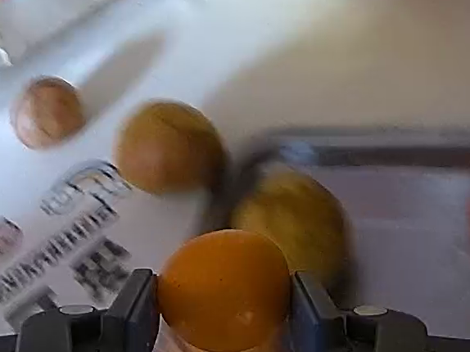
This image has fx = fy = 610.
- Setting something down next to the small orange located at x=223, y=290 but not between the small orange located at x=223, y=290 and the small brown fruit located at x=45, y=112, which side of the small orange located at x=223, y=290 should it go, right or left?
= right
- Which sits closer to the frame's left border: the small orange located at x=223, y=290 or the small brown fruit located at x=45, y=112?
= the small brown fruit
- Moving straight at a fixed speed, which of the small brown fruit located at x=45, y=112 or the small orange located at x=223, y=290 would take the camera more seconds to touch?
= the small brown fruit
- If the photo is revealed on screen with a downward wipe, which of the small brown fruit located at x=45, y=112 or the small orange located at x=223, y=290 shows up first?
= the small brown fruit
